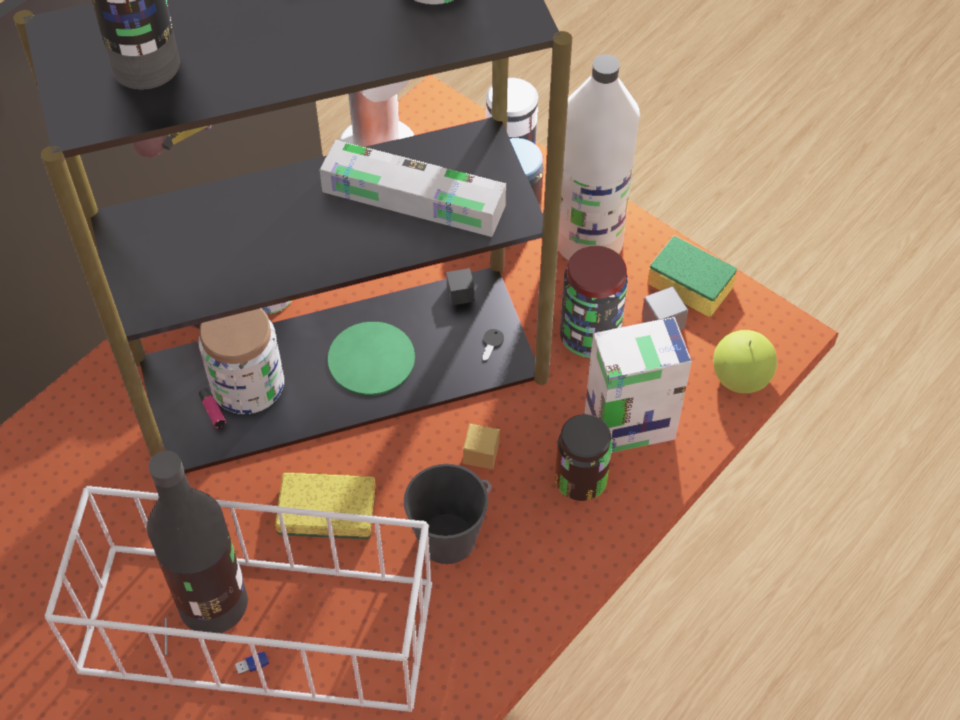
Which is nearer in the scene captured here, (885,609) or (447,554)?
(447,554)

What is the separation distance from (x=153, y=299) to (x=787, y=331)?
0.780m

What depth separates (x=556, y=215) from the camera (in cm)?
152.2

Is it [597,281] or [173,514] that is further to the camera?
[597,281]

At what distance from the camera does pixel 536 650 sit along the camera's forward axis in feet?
5.225

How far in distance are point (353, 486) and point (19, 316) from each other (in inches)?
27.13

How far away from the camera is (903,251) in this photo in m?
2.949

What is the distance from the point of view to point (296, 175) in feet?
5.240

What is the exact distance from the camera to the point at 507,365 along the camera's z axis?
178.8cm

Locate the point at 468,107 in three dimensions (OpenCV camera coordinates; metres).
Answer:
(-0.016, -0.347, 2.038)

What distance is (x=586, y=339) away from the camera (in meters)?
1.767

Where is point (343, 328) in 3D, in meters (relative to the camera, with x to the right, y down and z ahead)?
(-0.167, -0.039, 1.819)

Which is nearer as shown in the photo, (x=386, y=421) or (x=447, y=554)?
(x=447, y=554)

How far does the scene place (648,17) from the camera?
10.899 ft

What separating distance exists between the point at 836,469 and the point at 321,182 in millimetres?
1419

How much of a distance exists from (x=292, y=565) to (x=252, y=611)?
65mm

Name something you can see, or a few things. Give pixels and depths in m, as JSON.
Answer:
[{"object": "bottle", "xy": [194, 550], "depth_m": 1.447}, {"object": "sponge", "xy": [692, 275], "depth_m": 1.827}]

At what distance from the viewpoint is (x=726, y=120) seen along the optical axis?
3.147 m
